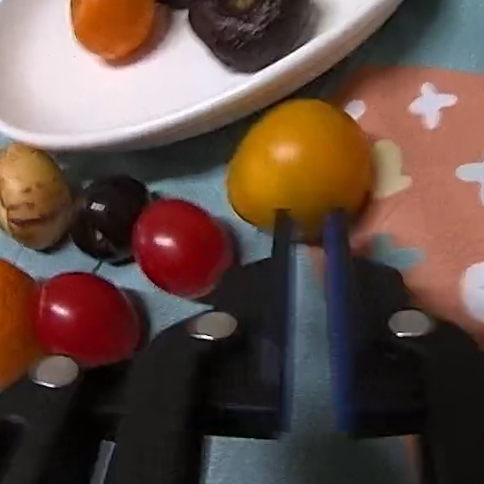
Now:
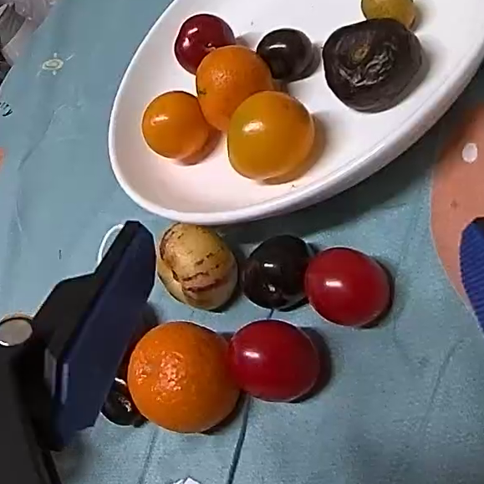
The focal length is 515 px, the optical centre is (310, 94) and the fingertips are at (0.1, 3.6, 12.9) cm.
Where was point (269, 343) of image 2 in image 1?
[81, 300]
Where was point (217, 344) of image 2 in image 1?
[27, 291]
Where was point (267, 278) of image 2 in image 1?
[93, 223]
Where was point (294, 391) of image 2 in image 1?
[103, 360]
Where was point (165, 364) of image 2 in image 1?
out of view
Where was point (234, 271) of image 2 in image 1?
[66, 207]
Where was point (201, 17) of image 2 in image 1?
out of view
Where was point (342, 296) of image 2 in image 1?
[171, 259]
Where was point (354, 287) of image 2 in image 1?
[188, 251]
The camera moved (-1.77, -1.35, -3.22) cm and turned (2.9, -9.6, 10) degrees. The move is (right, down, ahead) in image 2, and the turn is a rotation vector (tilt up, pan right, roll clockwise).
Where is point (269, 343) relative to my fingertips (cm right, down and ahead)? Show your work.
Match in image 1: (81, 300)
Lens distortion: too large to triangulate
Depth ≈ 16.1 cm
Right of the camera ≈ -1.4 cm
Down from the camera ≈ 8.5 cm
From the fingertips = (right, down, depth) - fingertips = (-1.4, 8.5, 16.1) - (0.1, 3.6, 12.9) = (-1.5, 4.9, 3.2) cm
Would closing now pinch that exact spot? no
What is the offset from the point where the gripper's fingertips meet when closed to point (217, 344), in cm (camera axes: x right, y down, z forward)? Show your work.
Match in image 1: (27, 291)
Lens distortion: too large to triangulate
Depth ≈ 17.3 cm
Right of the camera ≈ -3.5 cm
Down from the camera ≈ 9.3 cm
From the fingertips = (right, down, depth) - fingertips = (-3.5, 9.3, 17.3) - (0.1, 3.6, 12.9) = (-3.6, 5.7, 4.4) cm
Would closing now pinch that exact spot? no
